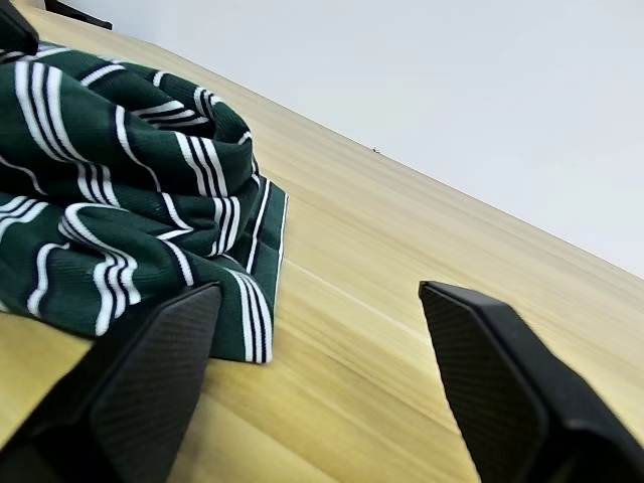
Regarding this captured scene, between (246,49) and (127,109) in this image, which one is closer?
(127,109)

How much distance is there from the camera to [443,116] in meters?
0.51

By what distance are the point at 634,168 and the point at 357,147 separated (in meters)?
0.41

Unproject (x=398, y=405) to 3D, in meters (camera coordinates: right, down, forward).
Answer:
(0.031, 0.057, 0.121)

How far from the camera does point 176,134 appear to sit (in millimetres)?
104

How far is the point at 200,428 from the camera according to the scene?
91mm

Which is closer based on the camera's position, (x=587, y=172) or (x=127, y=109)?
(x=127, y=109)

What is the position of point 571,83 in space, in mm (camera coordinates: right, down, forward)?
(353, -248, 426)

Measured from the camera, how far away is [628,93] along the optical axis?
40.2 centimetres

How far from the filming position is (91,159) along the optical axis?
0.329 feet

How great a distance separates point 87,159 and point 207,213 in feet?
0.13

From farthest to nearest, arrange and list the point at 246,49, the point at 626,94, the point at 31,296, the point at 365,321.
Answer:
1. the point at 246,49
2. the point at 626,94
3. the point at 365,321
4. the point at 31,296

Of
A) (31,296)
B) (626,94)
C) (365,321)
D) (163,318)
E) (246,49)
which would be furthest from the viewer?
(246,49)

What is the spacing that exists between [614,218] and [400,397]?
55.5 cm

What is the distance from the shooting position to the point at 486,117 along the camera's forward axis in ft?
1.59

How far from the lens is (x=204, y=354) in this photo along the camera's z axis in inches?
3.36

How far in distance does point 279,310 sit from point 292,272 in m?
0.03

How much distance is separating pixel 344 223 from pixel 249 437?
0.19 m

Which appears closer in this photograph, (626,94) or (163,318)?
(163,318)

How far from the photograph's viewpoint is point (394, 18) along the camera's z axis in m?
0.48

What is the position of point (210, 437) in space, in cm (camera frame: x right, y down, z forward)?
(-3.2, 5.2, 9.0)

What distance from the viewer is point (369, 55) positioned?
519 mm

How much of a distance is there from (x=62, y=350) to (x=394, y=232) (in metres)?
0.25
